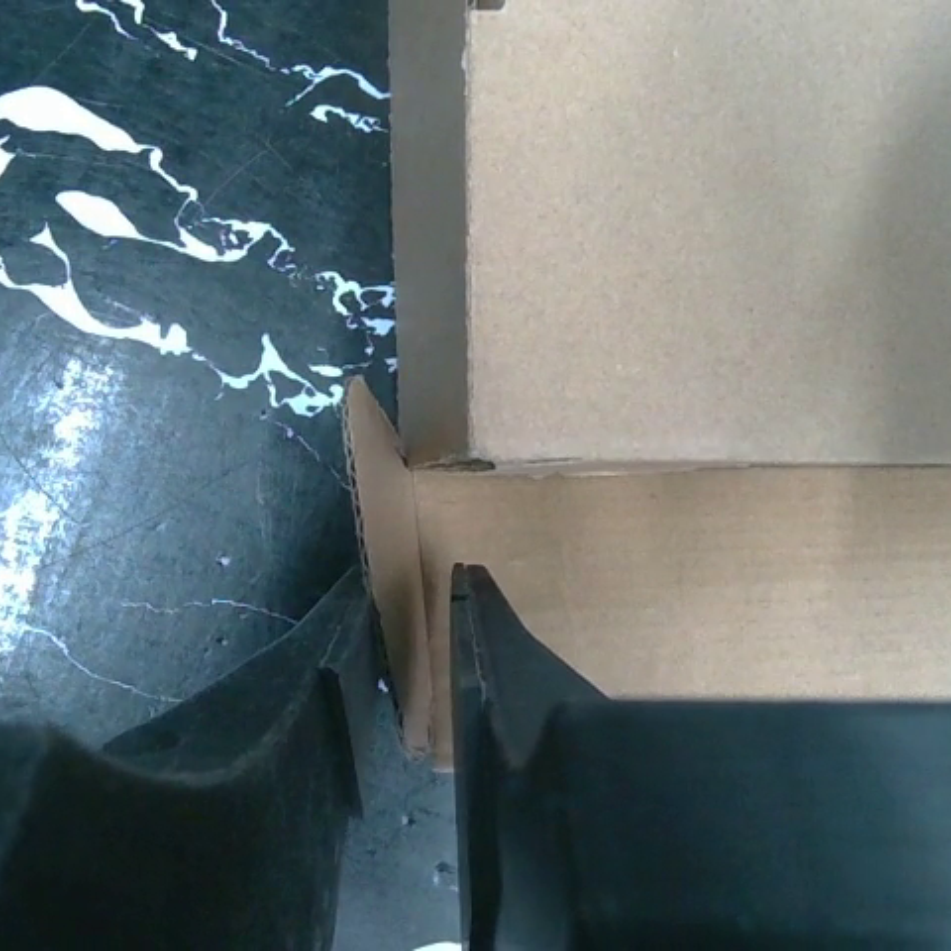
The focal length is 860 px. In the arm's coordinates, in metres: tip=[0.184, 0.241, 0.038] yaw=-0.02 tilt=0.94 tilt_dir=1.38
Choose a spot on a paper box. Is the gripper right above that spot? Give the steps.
Paper box: at (728, 238)
Spot straight below the gripper: (398, 580)
Error right in the picture ~ 0.037 m
Error up in the picture ~ 0.051 m
Picture right, in the arm's axes = (cos(yaw), sin(yaw)) = (cos(-0.02), sin(-0.02)) = (1.000, -0.020)
Picture up, in the arm's axes = (-sin(yaw), cos(yaw)) = (0.020, 1.000)
Move = error right * picture right + error up * picture up = 0.037 * (1.000, -0.020) + 0.051 * (0.020, 1.000) = (0.038, 0.050) m
New position = tip + move = (0.184, 0.241) + (0.038, 0.050) = (0.222, 0.291) m
Length of the move = sqrt(0.038**2 + 0.050**2) = 0.063 m
Lined up (within 0.02 m)? 0.063 >= 0.02, so no
